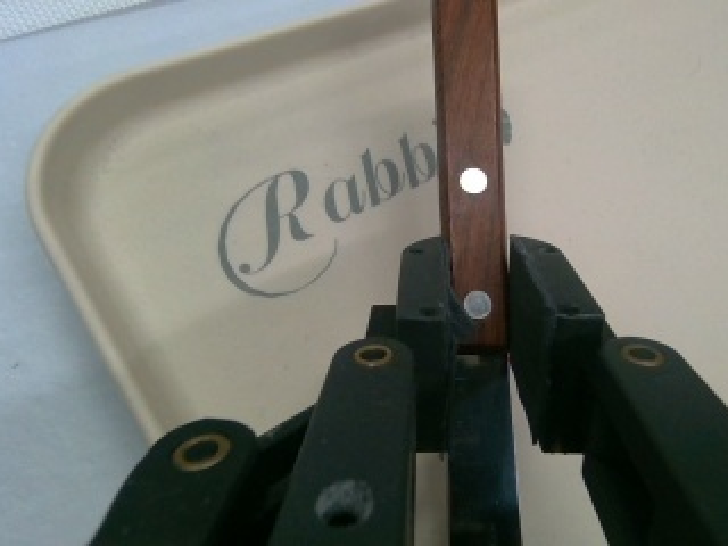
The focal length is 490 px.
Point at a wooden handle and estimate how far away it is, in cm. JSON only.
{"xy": [462, 155], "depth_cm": 9.8}
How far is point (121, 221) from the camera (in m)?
0.12
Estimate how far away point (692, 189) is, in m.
0.17
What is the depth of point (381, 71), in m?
0.16
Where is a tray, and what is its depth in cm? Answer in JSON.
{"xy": [235, 185], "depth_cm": 12.9}
